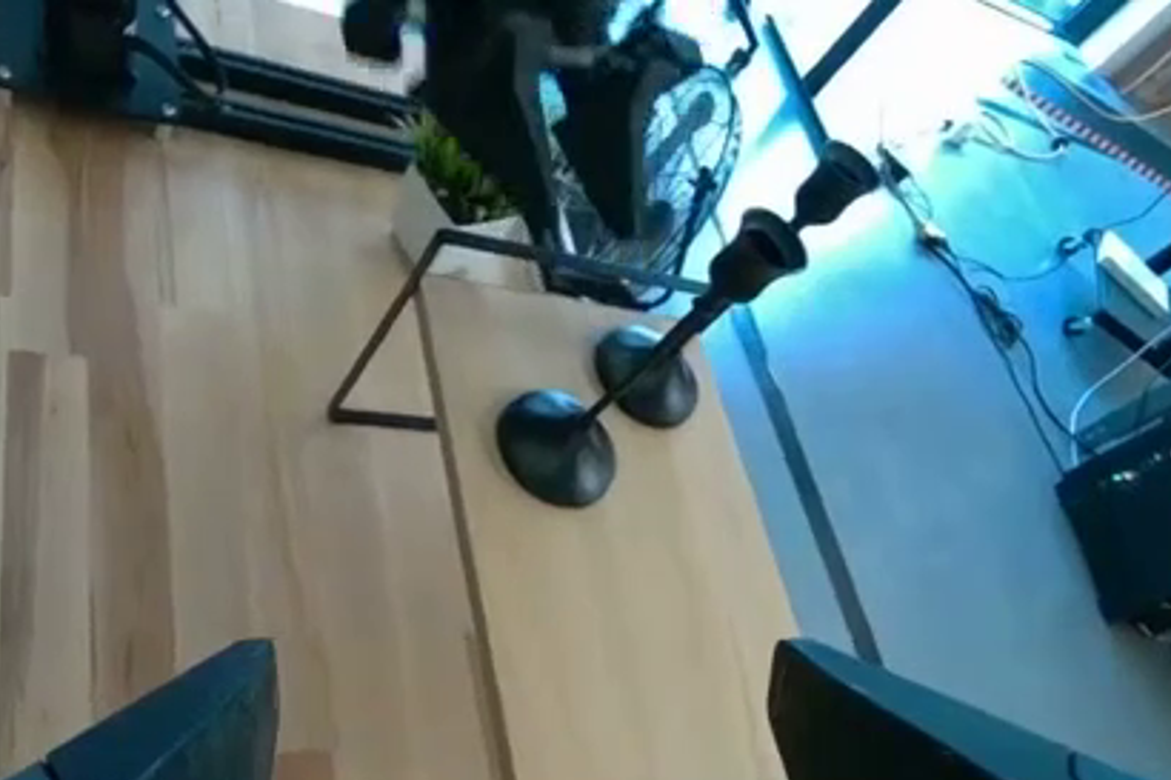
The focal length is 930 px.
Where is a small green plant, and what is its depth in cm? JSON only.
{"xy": [472, 210], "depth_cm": 65.4}
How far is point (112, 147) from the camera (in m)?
0.655
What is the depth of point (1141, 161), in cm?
383.7
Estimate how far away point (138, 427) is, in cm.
56.1
